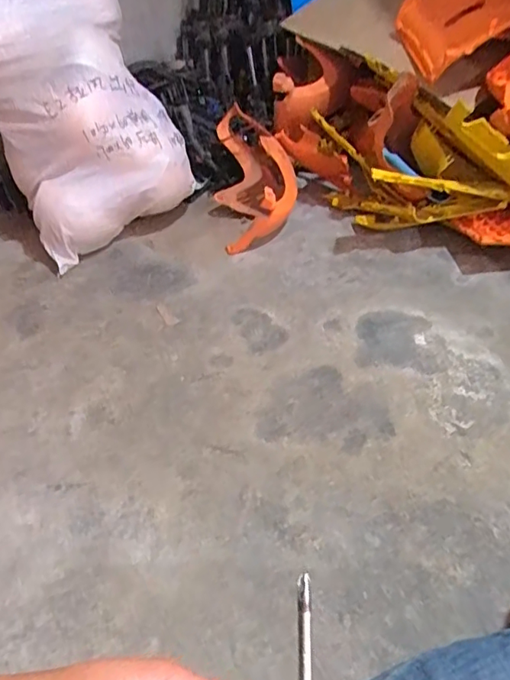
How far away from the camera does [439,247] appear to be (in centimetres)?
145.1

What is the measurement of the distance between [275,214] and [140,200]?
376 mm

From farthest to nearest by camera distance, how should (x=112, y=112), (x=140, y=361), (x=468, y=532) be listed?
(x=112, y=112) > (x=140, y=361) > (x=468, y=532)

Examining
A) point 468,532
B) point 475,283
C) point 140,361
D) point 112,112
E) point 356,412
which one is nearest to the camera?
point 468,532

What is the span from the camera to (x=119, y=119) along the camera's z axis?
147.0 centimetres

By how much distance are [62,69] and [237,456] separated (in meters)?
1.073

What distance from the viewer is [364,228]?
5.243 ft

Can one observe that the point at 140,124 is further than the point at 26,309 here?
Yes

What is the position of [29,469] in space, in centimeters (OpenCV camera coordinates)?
(-42.7, 24.5, 100.9)

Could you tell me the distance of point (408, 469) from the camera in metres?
0.967

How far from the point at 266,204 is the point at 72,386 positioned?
0.675 m

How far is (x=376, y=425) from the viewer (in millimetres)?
1041

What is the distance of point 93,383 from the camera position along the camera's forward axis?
1.177m

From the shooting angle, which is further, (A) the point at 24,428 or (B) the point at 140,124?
(B) the point at 140,124

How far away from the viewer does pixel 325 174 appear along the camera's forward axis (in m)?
1.809

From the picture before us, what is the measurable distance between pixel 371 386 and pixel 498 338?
0.321 metres

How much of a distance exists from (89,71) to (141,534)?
116.3 cm

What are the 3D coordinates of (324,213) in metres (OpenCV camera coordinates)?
(0.215, -0.393, 1.679)

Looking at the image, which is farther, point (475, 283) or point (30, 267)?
point (30, 267)

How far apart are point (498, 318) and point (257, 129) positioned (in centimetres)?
101.2

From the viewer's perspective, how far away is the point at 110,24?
5.455 feet

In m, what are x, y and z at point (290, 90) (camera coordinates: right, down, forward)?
(0.112, -0.789, 1.715)

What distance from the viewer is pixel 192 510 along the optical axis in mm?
935
